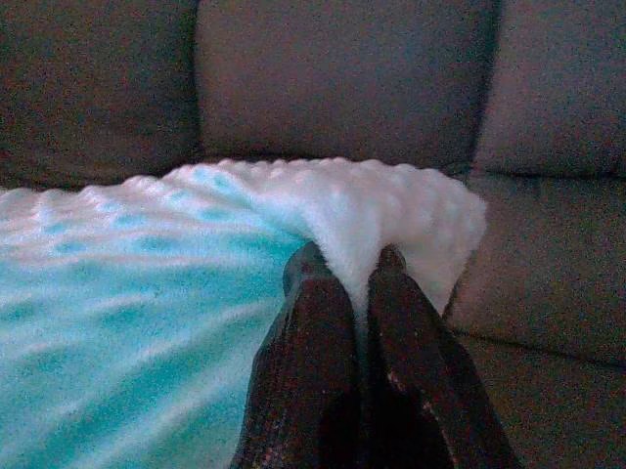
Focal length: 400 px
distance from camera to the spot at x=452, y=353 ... 6 cm
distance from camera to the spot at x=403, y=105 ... 59 cm
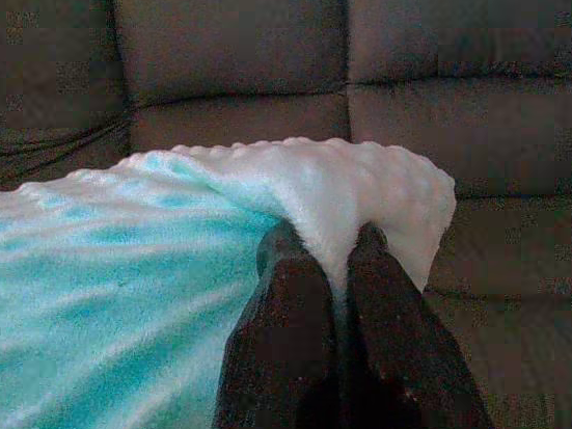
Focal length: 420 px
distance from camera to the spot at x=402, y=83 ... 88 cm
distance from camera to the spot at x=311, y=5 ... 84 cm
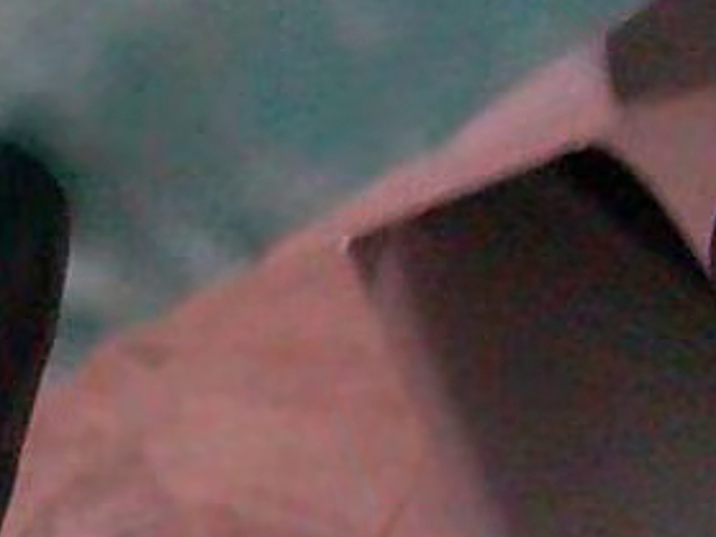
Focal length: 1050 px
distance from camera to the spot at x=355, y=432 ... 84 cm
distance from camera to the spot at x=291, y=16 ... 9 cm
